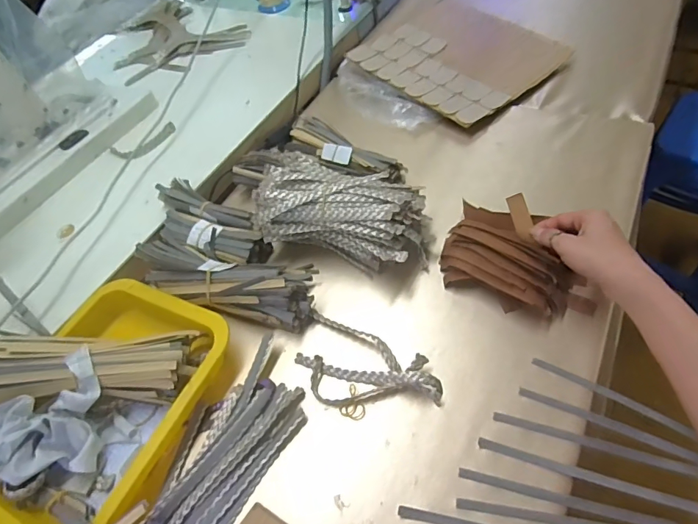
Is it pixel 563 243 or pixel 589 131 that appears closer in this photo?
pixel 563 243

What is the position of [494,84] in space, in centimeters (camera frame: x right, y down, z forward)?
(22.9, -27.9, 70.7)

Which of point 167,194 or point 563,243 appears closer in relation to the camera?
point 563,243

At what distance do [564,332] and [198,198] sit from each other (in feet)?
1.569

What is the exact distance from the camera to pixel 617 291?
391 millimetres

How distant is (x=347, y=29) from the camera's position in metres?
0.859

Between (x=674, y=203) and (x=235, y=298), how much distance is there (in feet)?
4.342

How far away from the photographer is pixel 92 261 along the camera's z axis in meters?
0.575

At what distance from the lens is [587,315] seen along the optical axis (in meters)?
0.467

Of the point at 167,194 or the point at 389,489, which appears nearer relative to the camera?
the point at 389,489

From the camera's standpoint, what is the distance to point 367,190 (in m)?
0.512

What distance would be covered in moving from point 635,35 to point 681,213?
2.336 ft

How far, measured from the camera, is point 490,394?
43.3cm

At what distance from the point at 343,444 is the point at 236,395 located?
0.398 ft

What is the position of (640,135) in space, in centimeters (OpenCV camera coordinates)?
(39.2, -17.0, 59.6)

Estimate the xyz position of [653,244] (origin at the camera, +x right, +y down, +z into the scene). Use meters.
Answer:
(0.909, -0.052, 1.314)

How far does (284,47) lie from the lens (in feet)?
2.728

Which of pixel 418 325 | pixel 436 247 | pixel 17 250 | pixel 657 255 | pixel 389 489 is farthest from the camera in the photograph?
pixel 657 255

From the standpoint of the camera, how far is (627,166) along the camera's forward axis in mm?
568

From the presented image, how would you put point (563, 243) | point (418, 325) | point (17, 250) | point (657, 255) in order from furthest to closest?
point (657, 255), point (17, 250), point (418, 325), point (563, 243)

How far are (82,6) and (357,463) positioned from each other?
115.8cm

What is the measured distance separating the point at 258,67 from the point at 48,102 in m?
0.337

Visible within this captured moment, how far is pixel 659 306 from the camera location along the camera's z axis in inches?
14.27
